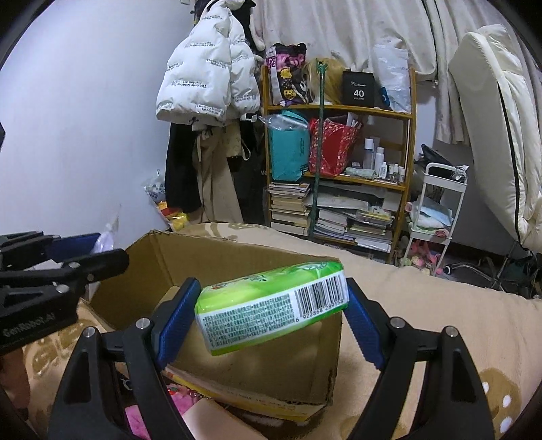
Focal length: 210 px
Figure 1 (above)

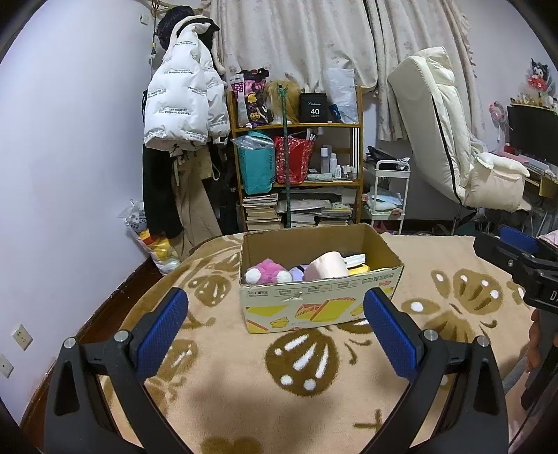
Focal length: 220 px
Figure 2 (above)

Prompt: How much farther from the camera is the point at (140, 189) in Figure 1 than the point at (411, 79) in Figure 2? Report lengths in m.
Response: 0.330

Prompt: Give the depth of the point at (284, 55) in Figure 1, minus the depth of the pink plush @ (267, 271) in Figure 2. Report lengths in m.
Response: 0.412

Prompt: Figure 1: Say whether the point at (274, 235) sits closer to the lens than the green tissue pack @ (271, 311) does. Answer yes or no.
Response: no

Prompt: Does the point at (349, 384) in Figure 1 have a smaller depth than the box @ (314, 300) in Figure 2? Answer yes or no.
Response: yes

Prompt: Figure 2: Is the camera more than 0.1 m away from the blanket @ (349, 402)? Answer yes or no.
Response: yes

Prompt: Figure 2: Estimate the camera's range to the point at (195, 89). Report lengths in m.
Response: 0.731

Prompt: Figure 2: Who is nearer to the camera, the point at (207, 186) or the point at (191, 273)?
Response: point at (191, 273)

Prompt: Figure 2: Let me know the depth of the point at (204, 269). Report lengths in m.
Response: 0.515

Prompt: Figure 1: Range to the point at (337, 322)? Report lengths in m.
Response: 0.145

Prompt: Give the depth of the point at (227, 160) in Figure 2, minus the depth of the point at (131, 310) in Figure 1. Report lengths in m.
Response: 1.042

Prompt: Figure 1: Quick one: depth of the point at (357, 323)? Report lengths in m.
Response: 0.085

